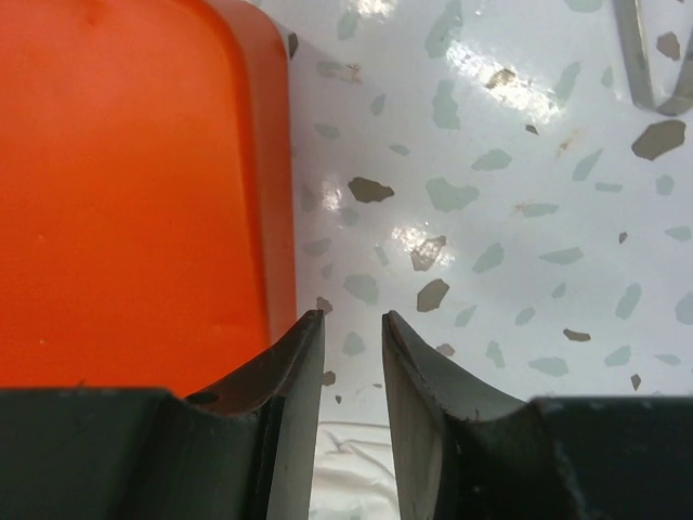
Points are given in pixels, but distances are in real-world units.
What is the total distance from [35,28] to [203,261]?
76 mm

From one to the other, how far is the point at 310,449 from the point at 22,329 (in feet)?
0.415

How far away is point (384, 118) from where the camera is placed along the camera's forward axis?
172 mm

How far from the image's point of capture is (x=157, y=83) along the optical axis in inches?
4.54

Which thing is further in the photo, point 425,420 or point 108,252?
point 108,252

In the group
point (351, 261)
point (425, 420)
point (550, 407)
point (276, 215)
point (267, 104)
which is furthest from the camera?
point (351, 261)

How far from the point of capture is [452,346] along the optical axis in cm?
22.1

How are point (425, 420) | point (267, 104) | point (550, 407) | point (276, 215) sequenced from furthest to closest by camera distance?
point (276, 215) → point (267, 104) → point (425, 420) → point (550, 407)

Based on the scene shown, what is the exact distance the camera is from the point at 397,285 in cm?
20.7

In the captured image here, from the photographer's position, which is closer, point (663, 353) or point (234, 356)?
point (234, 356)

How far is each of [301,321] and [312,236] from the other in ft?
0.253

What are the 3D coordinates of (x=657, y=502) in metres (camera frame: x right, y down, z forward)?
(0.021, 0.016, 0.029)

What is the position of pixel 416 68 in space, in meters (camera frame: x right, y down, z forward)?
(0.023, -0.076, 0.163)

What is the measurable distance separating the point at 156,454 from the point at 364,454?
244mm

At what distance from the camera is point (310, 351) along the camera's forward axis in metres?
0.110

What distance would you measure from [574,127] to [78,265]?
7.51 inches

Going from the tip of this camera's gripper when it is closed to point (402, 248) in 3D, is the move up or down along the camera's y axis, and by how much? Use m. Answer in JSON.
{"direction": "up", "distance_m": 0.026}

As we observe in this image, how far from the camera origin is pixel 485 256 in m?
0.196

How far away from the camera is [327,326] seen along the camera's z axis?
223mm

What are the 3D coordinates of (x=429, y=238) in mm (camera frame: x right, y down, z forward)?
(34, -13, 194)

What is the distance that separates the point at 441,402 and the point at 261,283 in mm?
89

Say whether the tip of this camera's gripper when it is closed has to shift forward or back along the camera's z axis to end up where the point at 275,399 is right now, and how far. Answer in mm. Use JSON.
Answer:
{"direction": "back", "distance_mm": 77}

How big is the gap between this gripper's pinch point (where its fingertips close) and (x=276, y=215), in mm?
47

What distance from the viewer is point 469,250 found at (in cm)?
19.5

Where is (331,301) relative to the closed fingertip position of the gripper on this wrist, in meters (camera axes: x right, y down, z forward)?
(-0.010, 0.000, 0.066)

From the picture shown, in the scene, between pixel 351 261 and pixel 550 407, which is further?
pixel 351 261

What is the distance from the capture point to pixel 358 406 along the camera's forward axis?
0.812ft
